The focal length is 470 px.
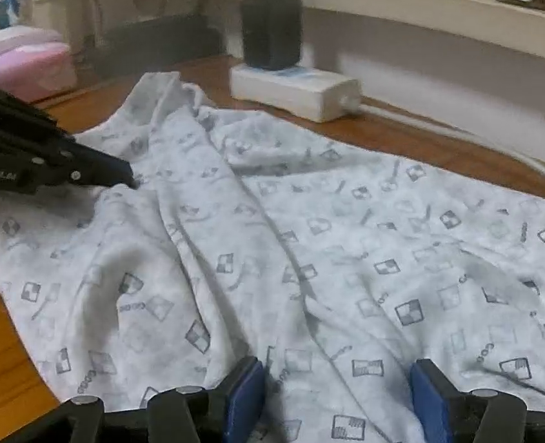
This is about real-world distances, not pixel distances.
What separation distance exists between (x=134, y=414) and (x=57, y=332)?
88 mm

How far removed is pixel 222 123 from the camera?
0.343 m

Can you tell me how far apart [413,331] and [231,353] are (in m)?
0.059

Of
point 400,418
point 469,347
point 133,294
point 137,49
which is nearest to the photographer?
point 400,418

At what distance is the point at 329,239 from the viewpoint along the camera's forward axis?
0.731 feet

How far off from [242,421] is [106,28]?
2.294 feet

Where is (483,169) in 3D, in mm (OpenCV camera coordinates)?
(144, -38, 311)

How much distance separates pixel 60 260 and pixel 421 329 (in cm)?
15.3

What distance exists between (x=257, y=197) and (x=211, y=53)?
0.417m

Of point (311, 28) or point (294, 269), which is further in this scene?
point (311, 28)

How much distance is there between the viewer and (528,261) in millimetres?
180

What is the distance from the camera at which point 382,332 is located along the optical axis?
0.481 feet

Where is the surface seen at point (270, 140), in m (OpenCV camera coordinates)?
(-0.002, -0.054, 0.322)

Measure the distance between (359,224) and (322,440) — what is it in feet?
0.450

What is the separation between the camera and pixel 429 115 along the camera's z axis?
0.394m

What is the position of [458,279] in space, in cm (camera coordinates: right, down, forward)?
(6.8, 2.1, 16.7)

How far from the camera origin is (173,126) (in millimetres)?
348

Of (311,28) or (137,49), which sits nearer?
(311,28)

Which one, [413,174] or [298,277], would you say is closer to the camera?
[298,277]

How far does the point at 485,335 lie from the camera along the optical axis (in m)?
0.147

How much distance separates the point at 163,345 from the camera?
148 mm

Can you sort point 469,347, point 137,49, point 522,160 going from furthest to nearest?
1. point 137,49
2. point 522,160
3. point 469,347

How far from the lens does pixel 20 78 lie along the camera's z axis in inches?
19.61
